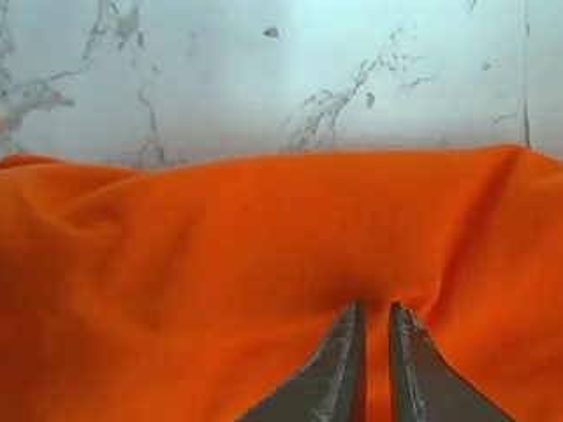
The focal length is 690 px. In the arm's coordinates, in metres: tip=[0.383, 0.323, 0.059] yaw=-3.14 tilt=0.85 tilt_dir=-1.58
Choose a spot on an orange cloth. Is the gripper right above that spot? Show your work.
Orange cloth: pixel (90, 305)
Spot straight below the gripper: (376, 313)
Error right in the image ≈ -0.066 m
Error up in the image ≈ 0.003 m
Image right, in the arm's axes = (cos(yaw), sin(yaw)) = (cos(-3.14), sin(-3.14)) = (-1.000, -0.002)
Image up, in the arm's axes = (-sin(yaw), cos(yaw)) = (0.002, -1.000)
Move = error right × image right + error up × image up = -0.066 × (-1.000, -0.002) + 0.003 × (0.002, -1.000) = (0.066, -0.003) m
Target = tip + move = (0.383, 0.323) + (0.066, -0.003) = (0.449, 0.320) m
Distance to move = √(0.066² + (-0.003)²) = 0.066 m
Lined up (within 0.02 m)? 0.066 ≥ 0.02, so no
